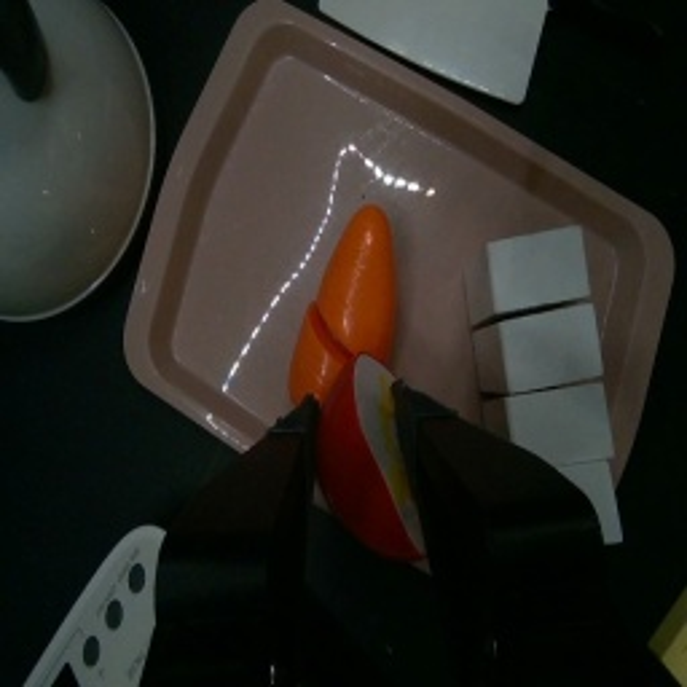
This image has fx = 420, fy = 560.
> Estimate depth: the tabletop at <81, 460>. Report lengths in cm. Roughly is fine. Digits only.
22
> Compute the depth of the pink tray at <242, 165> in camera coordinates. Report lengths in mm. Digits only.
223
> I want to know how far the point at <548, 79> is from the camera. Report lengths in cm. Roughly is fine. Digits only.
22
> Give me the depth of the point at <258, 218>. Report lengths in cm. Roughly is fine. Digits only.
22
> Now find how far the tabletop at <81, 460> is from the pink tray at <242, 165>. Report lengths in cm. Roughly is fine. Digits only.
14
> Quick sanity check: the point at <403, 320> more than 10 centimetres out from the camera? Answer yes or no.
Yes.
